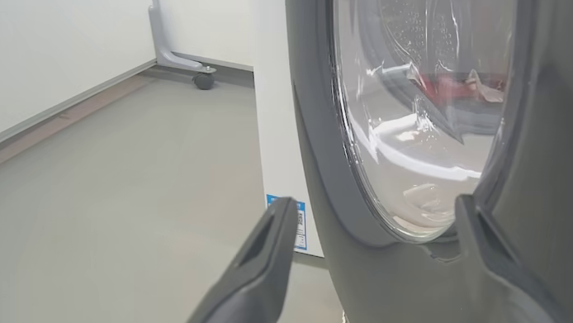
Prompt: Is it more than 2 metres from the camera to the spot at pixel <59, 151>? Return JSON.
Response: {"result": false}

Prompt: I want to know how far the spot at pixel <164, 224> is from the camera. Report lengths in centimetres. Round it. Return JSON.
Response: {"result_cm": 73}

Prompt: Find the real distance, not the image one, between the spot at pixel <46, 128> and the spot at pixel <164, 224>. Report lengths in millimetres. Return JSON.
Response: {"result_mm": 406}

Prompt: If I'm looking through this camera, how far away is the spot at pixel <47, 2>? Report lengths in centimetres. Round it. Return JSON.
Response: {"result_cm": 96}

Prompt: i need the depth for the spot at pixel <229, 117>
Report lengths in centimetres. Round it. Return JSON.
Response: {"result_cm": 104}

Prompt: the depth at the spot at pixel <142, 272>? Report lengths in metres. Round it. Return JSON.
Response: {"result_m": 0.65}

